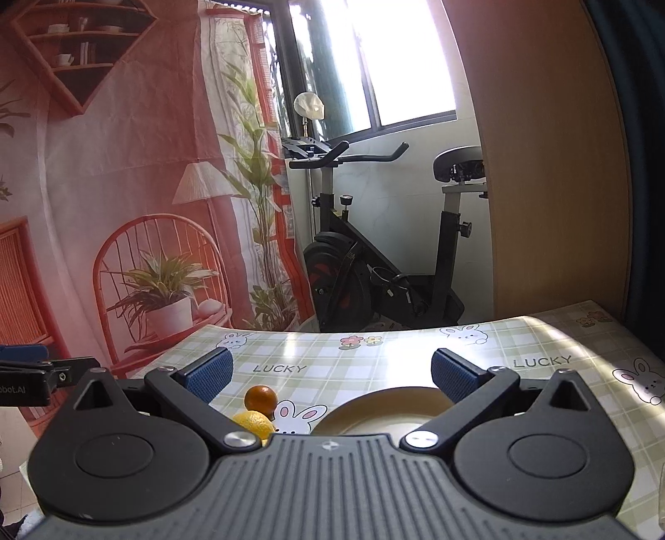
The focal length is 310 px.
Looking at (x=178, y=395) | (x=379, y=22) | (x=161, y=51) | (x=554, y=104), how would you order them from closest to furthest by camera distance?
(x=178, y=395) < (x=554, y=104) < (x=161, y=51) < (x=379, y=22)

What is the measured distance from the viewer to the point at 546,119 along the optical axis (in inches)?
16.22

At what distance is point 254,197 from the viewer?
1.062 m

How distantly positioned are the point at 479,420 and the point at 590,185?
22.68 inches

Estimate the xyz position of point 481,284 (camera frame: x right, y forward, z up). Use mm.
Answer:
(659, 1242, -41)

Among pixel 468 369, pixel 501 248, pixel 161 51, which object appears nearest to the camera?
pixel 468 369

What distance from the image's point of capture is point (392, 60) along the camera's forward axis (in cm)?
126.4

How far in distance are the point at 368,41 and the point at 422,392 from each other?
5.499 feet

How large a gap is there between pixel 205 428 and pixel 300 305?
4.177 feet

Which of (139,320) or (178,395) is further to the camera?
(139,320)

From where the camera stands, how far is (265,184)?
1126 mm

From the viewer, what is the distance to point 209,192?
2.850 feet

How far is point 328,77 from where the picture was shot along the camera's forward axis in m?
1.576

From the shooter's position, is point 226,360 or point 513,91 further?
point 513,91

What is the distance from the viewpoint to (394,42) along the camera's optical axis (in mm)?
1212

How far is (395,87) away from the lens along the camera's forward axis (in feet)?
4.357

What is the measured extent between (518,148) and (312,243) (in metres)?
1.031

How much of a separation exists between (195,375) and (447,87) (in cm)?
149.2

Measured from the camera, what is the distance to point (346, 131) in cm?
161.0

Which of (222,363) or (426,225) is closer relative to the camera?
(222,363)

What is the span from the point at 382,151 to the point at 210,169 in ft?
2.581

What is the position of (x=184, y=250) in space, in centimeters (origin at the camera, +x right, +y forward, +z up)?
(-40.3, 80.0, 6.9)

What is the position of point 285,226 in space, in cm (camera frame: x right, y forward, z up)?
(-18.1, 127.1, 20.3)
